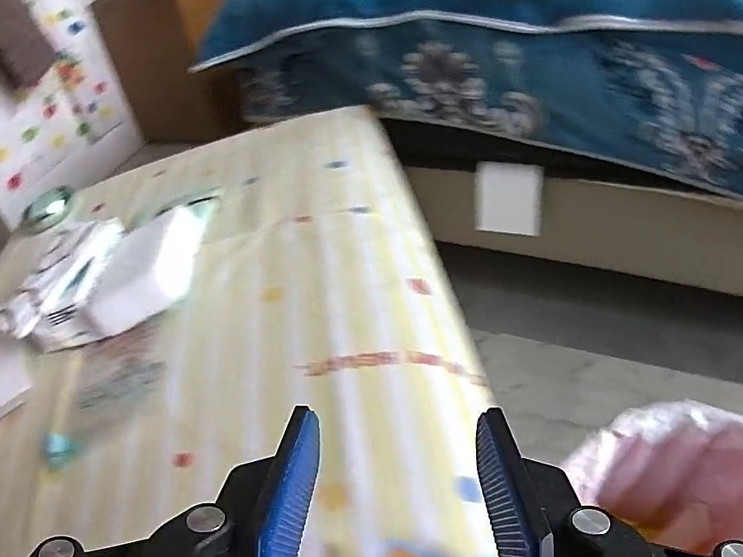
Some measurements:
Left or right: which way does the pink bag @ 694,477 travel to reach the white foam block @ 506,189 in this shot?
left
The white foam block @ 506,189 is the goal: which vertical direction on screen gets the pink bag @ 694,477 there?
up
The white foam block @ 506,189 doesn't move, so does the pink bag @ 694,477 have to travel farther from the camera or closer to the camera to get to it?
farther
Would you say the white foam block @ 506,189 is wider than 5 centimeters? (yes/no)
yes
